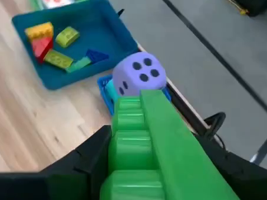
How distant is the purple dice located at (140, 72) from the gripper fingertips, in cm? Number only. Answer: 24.8
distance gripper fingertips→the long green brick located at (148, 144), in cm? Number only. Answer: 2.5
